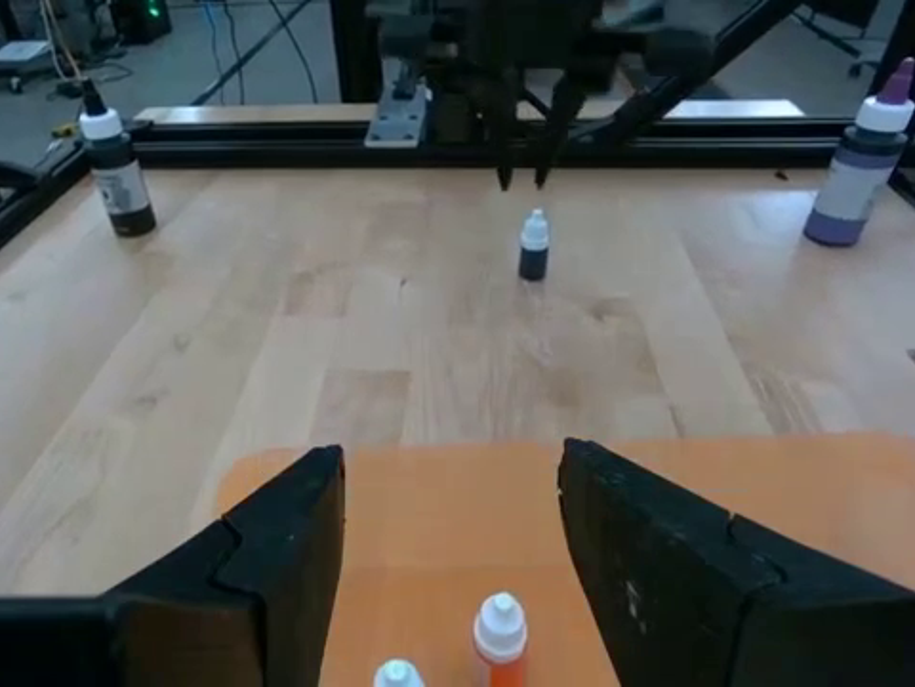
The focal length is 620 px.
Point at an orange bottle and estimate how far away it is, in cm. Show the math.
Location: (500, 636)
Opposite edges: (473, 639), (527, 639)
Span in pixels = 527 − 473 = 54 px
True span ≈ 1.7 cm
Depth = focal length × true span ÷ span in pixels = 620 × 1.7 ÷ 54 = 19.5 cm
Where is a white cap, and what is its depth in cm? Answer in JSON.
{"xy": [532, 239], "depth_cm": 40.8}
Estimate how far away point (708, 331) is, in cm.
37.2
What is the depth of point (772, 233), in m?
0.45
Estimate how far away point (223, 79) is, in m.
3.39
